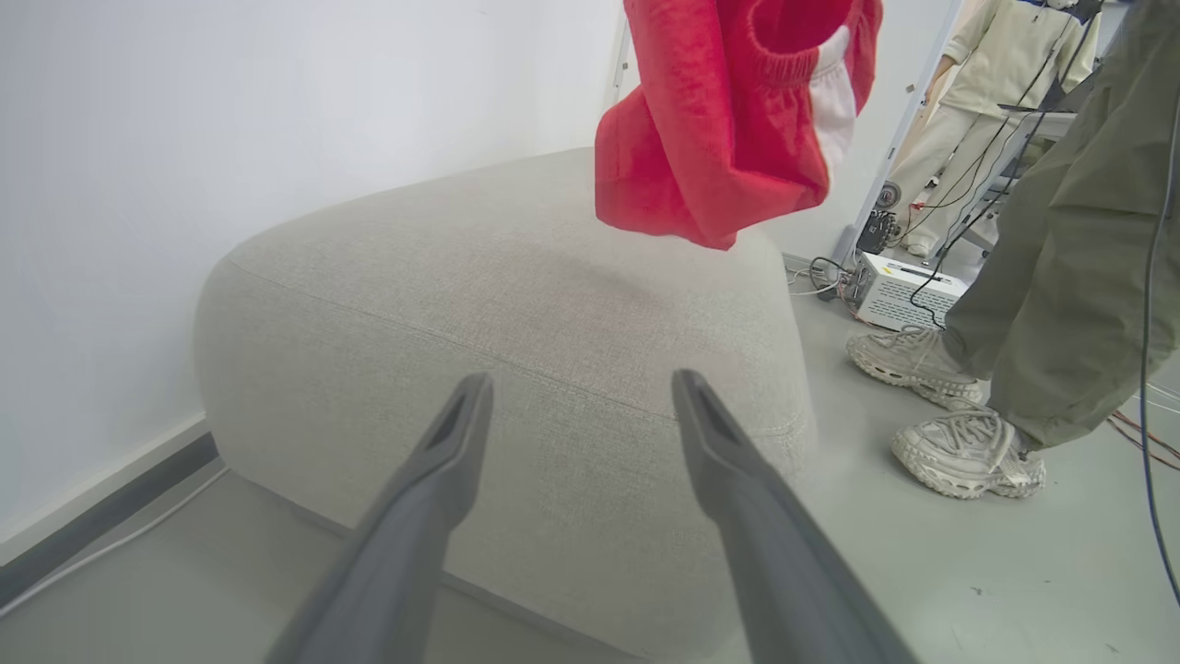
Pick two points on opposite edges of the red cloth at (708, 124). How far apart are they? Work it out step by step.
Physical size ≈ 15.9 cm
Opposite edges: (600, 124), (852, 124)
Apparent size = 852 - 600 = 252 px
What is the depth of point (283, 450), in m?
0.396
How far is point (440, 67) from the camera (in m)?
0.743
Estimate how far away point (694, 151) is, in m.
0.257
